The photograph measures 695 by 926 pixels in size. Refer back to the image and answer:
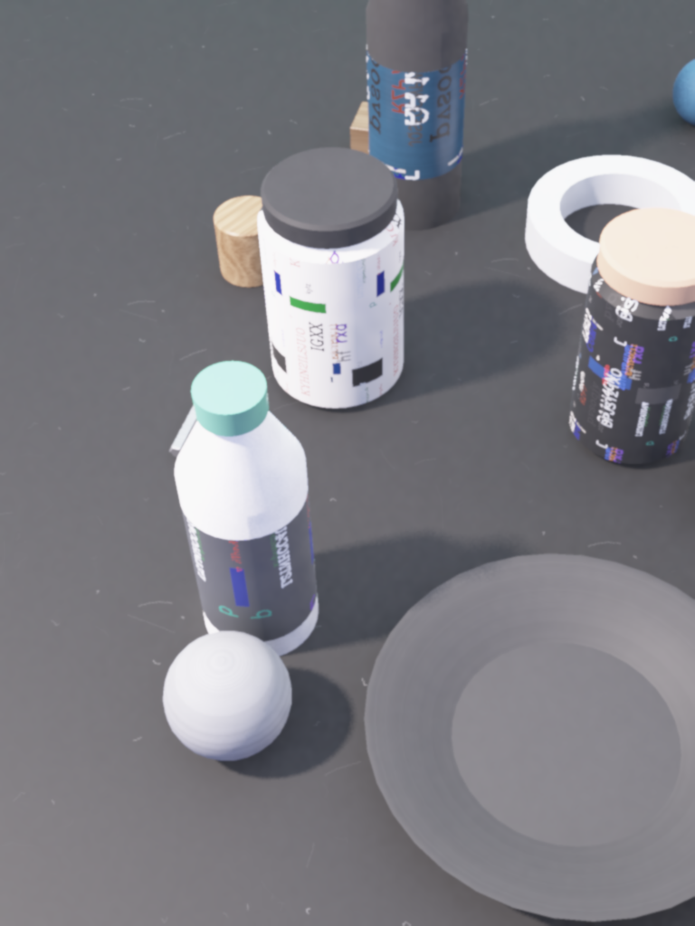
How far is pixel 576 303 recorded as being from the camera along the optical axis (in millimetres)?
762

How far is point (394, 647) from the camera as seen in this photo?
577 millimetres

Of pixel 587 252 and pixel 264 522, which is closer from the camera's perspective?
pixel 264 522

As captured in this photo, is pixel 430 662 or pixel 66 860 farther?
pixel 430 662

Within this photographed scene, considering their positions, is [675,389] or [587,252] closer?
[675,389]

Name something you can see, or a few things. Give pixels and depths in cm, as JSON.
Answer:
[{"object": "cylinder", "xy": [240, 240], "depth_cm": 75.3}, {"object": "bottle", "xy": [247, 511], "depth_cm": 51.8}]

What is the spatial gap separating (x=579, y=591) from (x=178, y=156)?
453 mm

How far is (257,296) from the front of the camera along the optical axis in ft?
2.545

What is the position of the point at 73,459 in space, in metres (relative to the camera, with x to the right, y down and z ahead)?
(-0.151, -0.002, 0.690)

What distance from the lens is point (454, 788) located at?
21.48 inches

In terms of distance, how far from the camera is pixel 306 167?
644 mm

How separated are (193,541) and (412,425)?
0.190 metres

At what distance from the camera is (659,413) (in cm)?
63.8

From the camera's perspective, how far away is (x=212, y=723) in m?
0.528

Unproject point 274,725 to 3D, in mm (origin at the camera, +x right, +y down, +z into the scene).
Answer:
(-32, 114, 540)

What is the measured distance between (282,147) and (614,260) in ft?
1.184

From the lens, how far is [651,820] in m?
0.536

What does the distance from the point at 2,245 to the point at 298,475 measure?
1.259 ft
